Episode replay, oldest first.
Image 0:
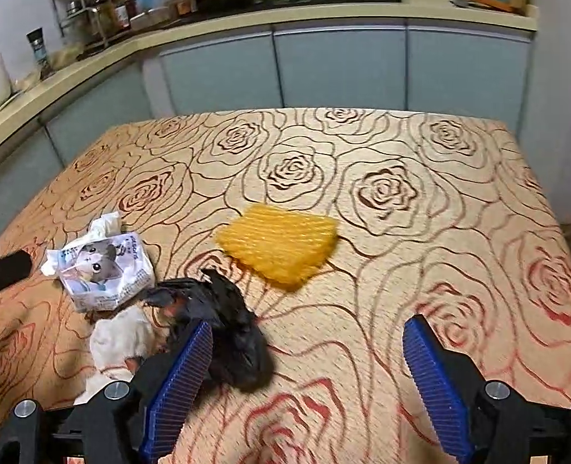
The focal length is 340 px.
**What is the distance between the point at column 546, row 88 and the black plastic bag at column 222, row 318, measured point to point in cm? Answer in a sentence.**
Going straight from the point at column 546, row 88 to the black plastic bag at column 222, row 318 covers 97.0 cm.

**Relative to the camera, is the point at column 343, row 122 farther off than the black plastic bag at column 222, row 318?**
yes

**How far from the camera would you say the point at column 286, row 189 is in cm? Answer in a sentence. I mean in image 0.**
The z-distance from the camera to the point at column 286, row 189 is 32.3 cm.

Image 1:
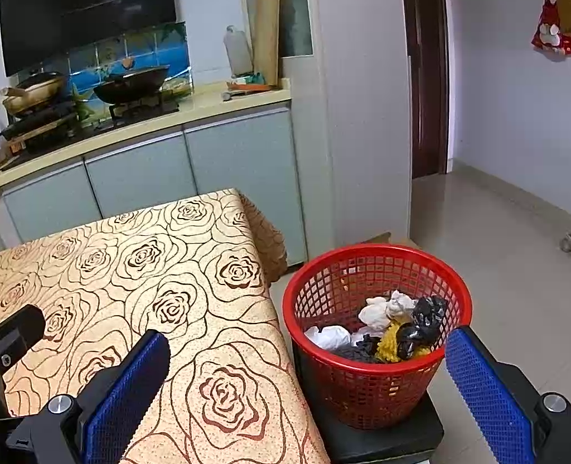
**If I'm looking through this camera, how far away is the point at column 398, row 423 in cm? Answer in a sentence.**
From the lens, the point at column 398, row 423 is about 38.9 cm away.

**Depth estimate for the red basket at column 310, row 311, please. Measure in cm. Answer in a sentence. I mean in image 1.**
The z-distance from the camera to the red basket at column 310, row 311 is 42.9 cm.

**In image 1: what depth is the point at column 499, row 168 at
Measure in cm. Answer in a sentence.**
The photo places the point at column 499, row 168 at a depth of 189.5 cm.

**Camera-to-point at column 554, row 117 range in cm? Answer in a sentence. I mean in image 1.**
The scene depth at the point at column 554, row 117 is 136.2 cm.

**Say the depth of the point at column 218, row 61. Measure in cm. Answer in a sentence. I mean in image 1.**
The point at column 218, row 61 appears at a camera distance of 150.2 cm.

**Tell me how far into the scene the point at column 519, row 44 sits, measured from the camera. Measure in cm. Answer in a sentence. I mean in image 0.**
The distance from the camera to the point at column 519, row 44 is 68.9 cm.

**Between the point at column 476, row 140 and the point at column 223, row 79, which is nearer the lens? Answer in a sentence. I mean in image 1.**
Of the point at column 476, row 140 and the point at column 223, row 79, the one nearer the lens is the point at column 223, row 79.

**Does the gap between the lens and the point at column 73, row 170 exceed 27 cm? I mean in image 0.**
yes

